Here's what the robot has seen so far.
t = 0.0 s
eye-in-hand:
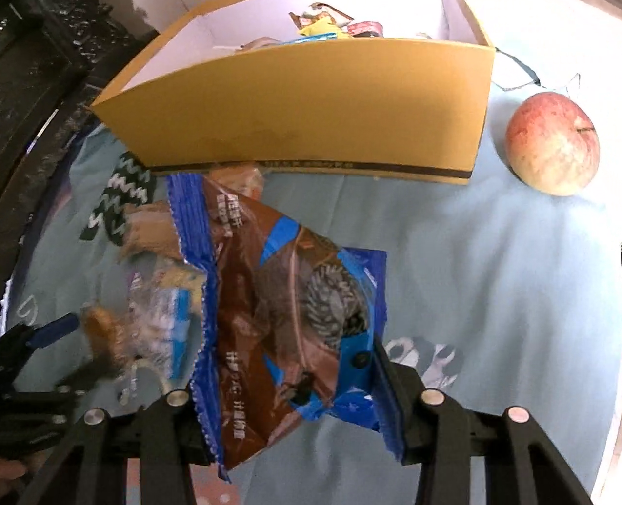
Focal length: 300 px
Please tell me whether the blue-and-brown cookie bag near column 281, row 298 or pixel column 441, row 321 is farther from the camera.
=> Pixel column 441, row 321.
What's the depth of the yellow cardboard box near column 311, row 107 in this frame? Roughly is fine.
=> 7 inches.
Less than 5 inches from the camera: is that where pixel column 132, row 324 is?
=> No.
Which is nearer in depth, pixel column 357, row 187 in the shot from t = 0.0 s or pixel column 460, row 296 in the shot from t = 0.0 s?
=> Pixel column 460, row 296 in the shot from t = 0.0 s.
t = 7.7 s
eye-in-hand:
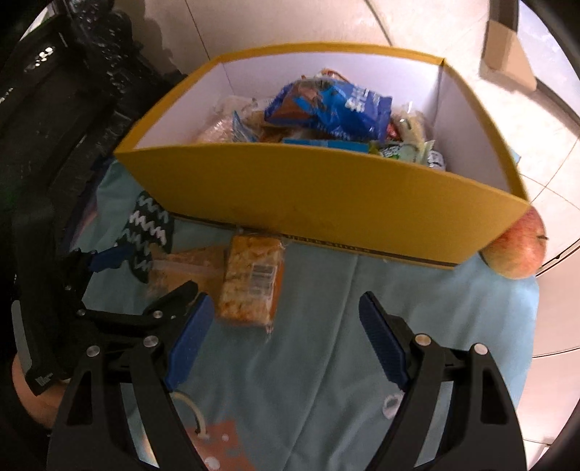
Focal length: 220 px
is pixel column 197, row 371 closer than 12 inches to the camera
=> Yes.
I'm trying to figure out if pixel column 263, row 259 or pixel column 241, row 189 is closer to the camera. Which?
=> Pixel column 241, row 189.
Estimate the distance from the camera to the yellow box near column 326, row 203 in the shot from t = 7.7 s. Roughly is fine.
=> 5 inches.
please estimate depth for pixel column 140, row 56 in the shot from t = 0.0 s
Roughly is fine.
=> 9 inches.
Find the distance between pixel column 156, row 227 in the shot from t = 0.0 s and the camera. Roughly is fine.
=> 9 inches.
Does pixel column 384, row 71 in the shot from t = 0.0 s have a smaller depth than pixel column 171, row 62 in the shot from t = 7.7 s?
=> Yes.
